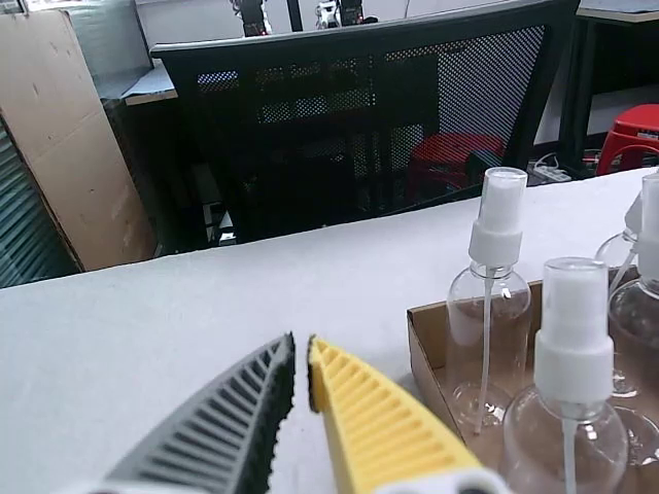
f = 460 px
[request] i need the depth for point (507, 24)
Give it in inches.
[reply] ~20.3 in
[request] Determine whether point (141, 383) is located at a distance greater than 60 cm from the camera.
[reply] no
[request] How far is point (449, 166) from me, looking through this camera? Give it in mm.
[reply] ~666 mm
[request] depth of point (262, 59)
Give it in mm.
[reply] ~523 mm
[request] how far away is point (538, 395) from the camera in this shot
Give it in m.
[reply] ~0.165 m
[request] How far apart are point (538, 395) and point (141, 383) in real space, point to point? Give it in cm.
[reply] ~28.2 cm
